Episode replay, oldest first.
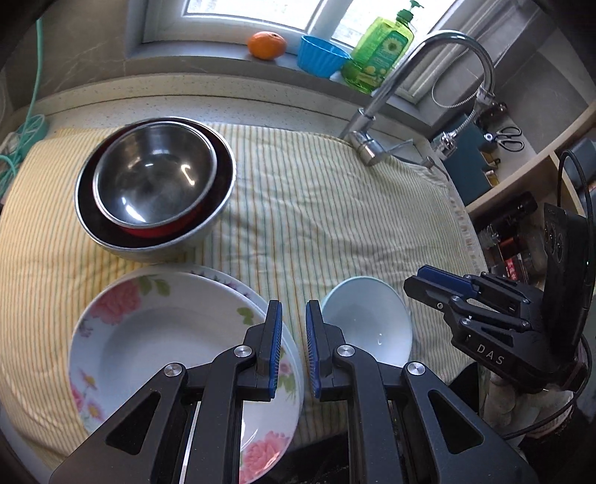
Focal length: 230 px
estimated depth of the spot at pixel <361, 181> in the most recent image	35 centimeters
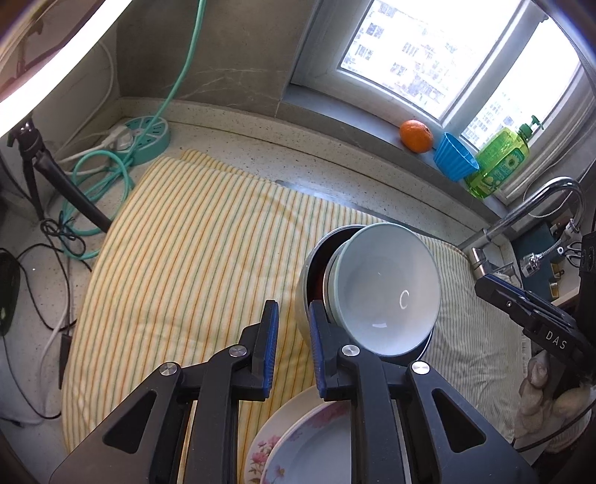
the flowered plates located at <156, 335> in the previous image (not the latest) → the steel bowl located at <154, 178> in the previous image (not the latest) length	14 centimeters
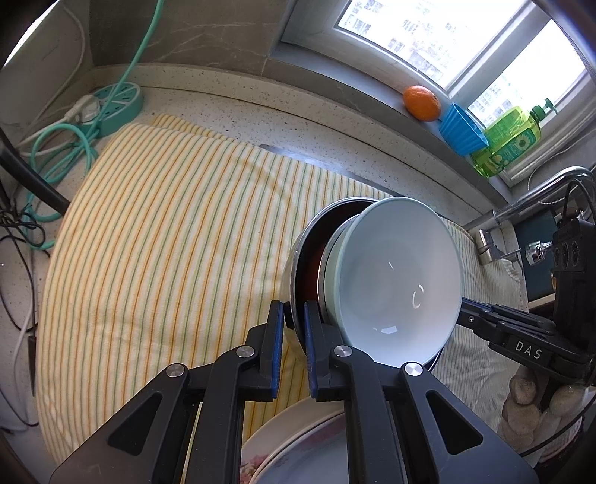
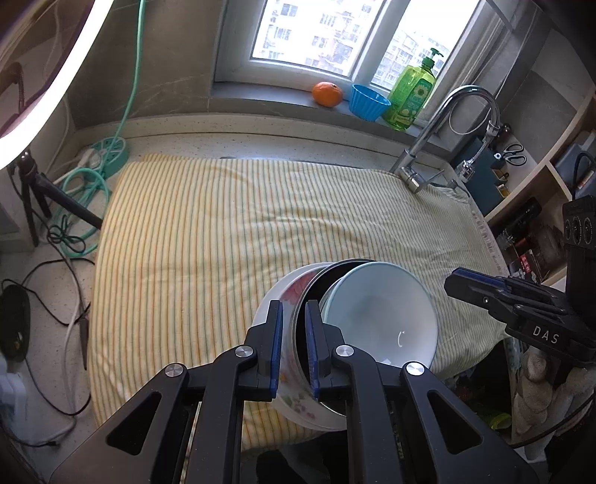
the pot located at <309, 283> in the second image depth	17 centimeters
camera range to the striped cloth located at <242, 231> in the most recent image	30 centimeters
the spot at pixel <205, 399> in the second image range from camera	5 centimeters
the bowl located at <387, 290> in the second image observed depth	18 centimeters
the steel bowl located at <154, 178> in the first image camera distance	18 centimeters
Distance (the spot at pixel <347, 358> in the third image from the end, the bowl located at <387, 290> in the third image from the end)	13 centimeters
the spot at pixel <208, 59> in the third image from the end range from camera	27 centimeters
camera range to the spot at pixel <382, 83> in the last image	56 centimeters
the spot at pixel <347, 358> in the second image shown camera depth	7 centimeters
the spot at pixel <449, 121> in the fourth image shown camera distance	61 centimeters
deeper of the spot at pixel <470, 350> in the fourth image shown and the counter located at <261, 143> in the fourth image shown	the counter located at <261, 143> in the fourth image shown
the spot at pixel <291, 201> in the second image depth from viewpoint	30 centimeters
